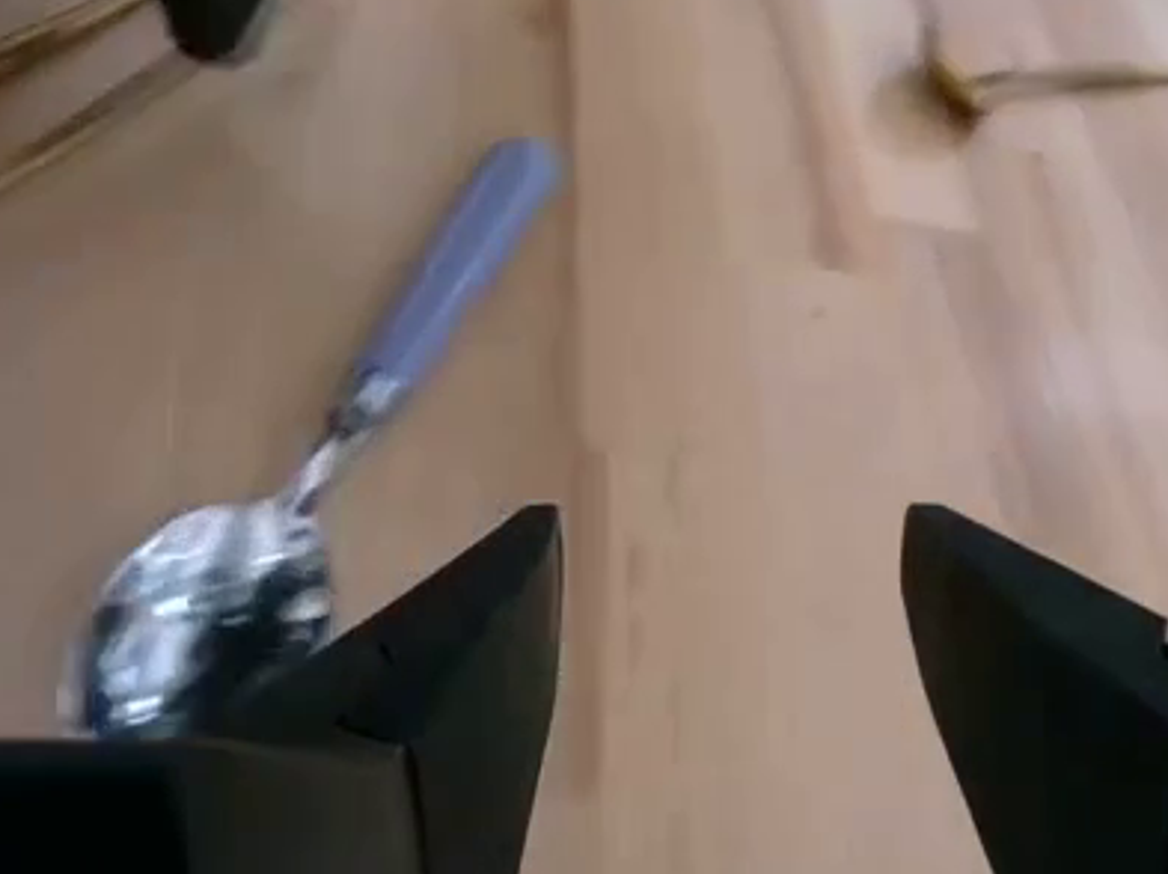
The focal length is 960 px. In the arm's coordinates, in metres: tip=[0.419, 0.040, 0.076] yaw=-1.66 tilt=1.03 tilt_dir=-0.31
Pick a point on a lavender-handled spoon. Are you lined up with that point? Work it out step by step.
Lavender-handled spoon: at (352, 441)
Where the gripper would land, going straight down: (549, 738)
Offset right in the image ~ -0.046 m
Offset up in the image ~ 0.053 m
Image right, in the arm's axes = (cos(yaw), sin(yaw)) = (cos(-1.66), sin(-1.66)) = (-0.089, -0.996)
Image up, in the arm's axes = (-sin(yaw), cos(yaw)) = (0.996, -0.089)
Move = offset right * image right + offset up * image up = -0.046 * (-0.089, -0.996) + 0.053 * (0.996, -0.089) = (0.057, 0.041) m
Target = tip + move = (0.419, 0.040) + (0.057, 0.041) = (0.476, 0.081) m
Length of the move = sqrt(0.057**2 + 0.041**2) = 0.070 m
Lined up (within 0.02 m)? 0.070 >= 0.02, so no
